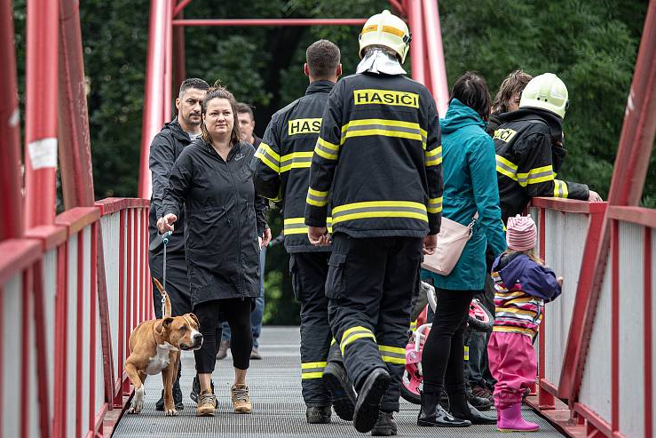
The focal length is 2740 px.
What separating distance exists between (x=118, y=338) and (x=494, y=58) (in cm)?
1950

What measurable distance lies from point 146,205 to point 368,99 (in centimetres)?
591

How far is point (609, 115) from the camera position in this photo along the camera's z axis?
1378 inches

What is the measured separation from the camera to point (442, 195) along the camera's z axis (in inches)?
467

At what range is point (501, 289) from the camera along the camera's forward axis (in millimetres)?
12295

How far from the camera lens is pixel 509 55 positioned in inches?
1299

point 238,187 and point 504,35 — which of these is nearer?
point 238,187

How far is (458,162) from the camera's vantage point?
495 inches

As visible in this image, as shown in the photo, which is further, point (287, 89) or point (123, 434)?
point (287, 89)

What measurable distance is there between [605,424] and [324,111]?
201cm

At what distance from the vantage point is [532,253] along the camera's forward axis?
12.1 meters

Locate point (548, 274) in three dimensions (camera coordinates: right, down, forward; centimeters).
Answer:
(96, 24, 1192)

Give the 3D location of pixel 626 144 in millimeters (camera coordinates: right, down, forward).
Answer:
(1184, -296, 10872)

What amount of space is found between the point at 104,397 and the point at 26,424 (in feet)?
17.0

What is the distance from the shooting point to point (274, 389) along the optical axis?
51.1ft

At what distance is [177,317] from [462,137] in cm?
170

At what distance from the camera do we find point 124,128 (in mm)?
44635

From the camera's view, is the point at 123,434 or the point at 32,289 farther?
the point at 123,434

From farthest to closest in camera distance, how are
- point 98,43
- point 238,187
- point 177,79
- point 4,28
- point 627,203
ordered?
1. point 98,43
2. point 177,79
3. point 238,187
4. point 627,203
5. point 4,28

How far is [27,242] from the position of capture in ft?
23.6

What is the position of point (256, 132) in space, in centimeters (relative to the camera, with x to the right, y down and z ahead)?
(-117, -142, 4519)

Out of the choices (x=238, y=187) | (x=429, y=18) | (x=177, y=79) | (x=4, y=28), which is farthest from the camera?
(x=177, y=79)

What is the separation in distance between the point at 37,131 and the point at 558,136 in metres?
5.50
